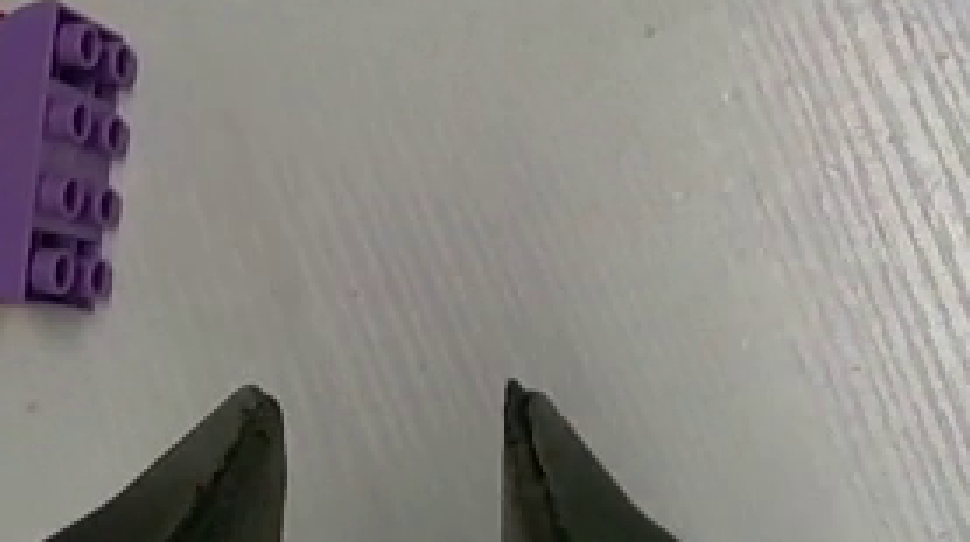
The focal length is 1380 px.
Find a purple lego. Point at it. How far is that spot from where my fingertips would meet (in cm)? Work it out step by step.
Where the fingertips would meet: at (391, 421), depth ≈ 14.9 cm
Purple lego: at (40, 127), depth ≈ 28.1 cm
Forward = object depth − fingertip depth = 28.1 − 14.9 = 13.2 cm
Right of the fingertips ≈ -7.8 cm
Down from the fingertips ≈ -4.5 cm
Straight-line distance = √(forward² + right² + down²) = √(13.2² + (-7.8)² + (-4.5)²) = 16.0 cm
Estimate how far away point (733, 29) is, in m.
0.279
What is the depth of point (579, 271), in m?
0.283
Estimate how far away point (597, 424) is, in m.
0.280
